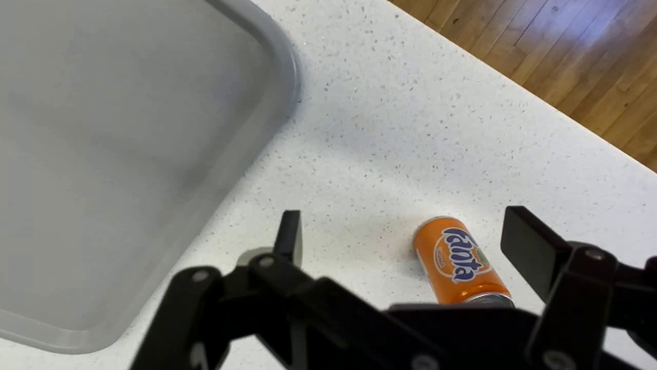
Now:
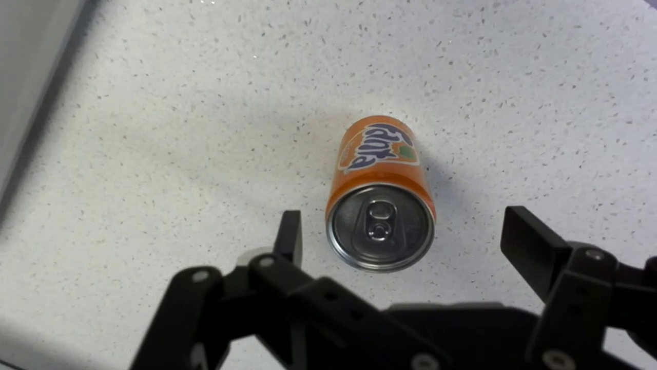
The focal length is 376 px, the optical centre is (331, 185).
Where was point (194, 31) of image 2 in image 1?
[314, 178]
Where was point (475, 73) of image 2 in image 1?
[505, 186]
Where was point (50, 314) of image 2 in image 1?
out of view
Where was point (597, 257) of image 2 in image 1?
on the gripper
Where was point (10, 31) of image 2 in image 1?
[166, 191]
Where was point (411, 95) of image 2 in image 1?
[464, 202]
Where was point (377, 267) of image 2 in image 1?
hidden
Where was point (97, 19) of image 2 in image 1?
[238, 177]
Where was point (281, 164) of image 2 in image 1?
[369, 252]
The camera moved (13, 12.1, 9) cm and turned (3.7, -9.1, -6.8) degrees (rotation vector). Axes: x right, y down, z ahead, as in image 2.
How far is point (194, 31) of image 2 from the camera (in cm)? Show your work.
Match in image 1: (314, 178)
Lens distortion: small
Corrected for the turn = (314, 178) rotated by (-3.7, 9.1, 6.8) degrees = (373, 204)
Parallax in x = 373 − 194 = 179 px
Pixels from centre = 373 − 331 = 42 px
Depth = (focal length × move right − pixels from centre × move ahead) ÷ parallax = (376 × 13 − 42 × 9) ÷ 179 = (4888 − 378) ÷ 179 = 4510 ÷ 179 = 25.2 cm
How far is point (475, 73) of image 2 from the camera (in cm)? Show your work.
Match in image 1: (505, 186)
Lens distortion: small
Corrected for the turn = (505, 186) rotated by (-3.7, 9.1, 6.8) degrees = (582, 238)
Parallax in y = 238 − 73 = 165 px
Pixels from centre = 238 − 185 = 53 px
Depth = (focal length × move down − pixels from centre × move ahead) ÷ parallax = (376 × 12.1 − 53 × 9) ÷ 165 = (4549.6 − 477) ÷ 165 = 4072.6 ÷ 165 = 24.7 cm
